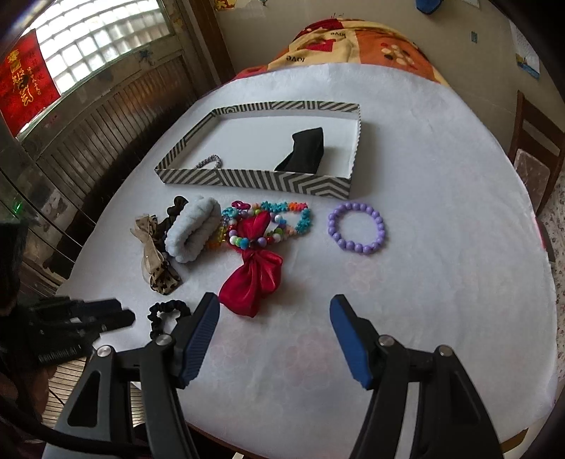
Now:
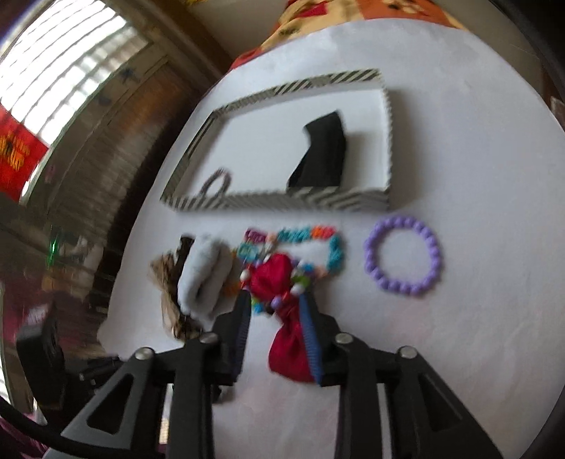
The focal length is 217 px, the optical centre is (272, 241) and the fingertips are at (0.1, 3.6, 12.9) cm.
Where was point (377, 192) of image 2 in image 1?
[343, 179]
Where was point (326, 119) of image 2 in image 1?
[312, 131]
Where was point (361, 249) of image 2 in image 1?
[326, 220]
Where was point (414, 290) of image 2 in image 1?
[366, 250]
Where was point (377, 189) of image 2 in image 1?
[344, 177]
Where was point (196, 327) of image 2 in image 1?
[175, 276]
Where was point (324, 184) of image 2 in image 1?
[304, 171]
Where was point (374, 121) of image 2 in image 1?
[346, 142]
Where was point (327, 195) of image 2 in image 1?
[305, 178]
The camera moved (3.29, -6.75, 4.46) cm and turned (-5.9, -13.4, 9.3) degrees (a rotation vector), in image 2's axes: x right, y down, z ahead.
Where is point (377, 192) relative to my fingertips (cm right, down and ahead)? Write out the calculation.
Same point in image 1: (343, 179)
Lens distortion: large, but it mostly cancels out here
Corrected for the turn = (343, 179) rotated by (5.9, 13.4, -9.3) degrees = (394, 128)
Disparity in y = 128 - 192 = -64 px
Pixels from centre = 128 - 241 = -113 px
Depth = (focal length · move down - pixels from centre · move ahead) / disparity = (217 · (-6.75) - (-113) · 4.46) / (-64) = (-1464.75 - (-503.98)) / (-64) = -960.77 / (-64) = 15.0 cm
Right of the camera ≈ 8.1 cm
Down from the camera ≈ -3.7 cm
Offset = (right, down, depth) - fingertips = (8.1, -3.7, 15.0) - (0.1, 3.6, 12.9) = (8.0, -7.3, 2.1) cm
Would the fingertips close on that exact spot? no
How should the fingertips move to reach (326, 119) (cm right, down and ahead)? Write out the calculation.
Same point in image 1: (312, 131)
Lens distortion: large, but it mostly cancels out here
Corrected for the turn = (312, 131) rotated by (5.9, 13.4, -9.3) degrees = (349, 82)
Disparity in y = 82 - 119 = -37 px
Pixels from centre = 82 - 241 = -159 px
Depth = (focal length · move down - pixels from centre · move ahead) / disparity = (217 · (-6.75) - (-159) · 4.46) / (-37) = (-1464.75 - (-709.14)) / (-37) = -755.61 / (-37) = 20.4 cm
Right of the camera ≈ 5.8 cm
Down from the camera ≈ -13.3 cm
Offset = (right, down, depth) - fingertips = (5.8, -13.3, 20.4) - (0.1, 3.6, 12.9) = (5.7, -16.9, 7.5) cm
Would the fingertips close on that exact spot? no
